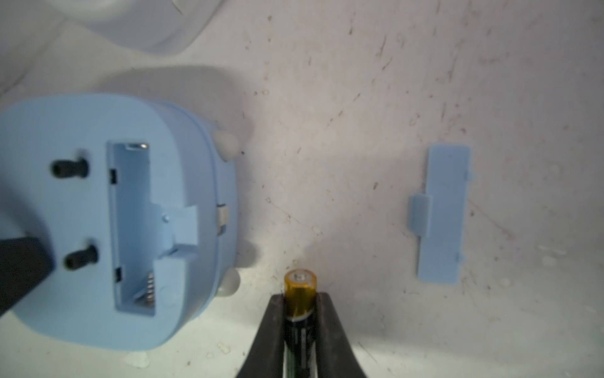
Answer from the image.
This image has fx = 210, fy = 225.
### distance camera the cover
Use a full sentence.
The estimated depth of the cover from the camera is 9 centimeters.

### how far away is the alarm from the camera in this shot
Use a full sentence.
From the viewpoint of this photo, the alarm is 8 centimeters away.

### How far off is the cover near (440, 216) from the battery near (299, 284)? Use a full sentence.
Between the battery and the cover, the distance is 7 centimeters.

### Next: overall length of the cover. Tell me briefly.
Along its longest axis, the cover measures 6 centimeters.

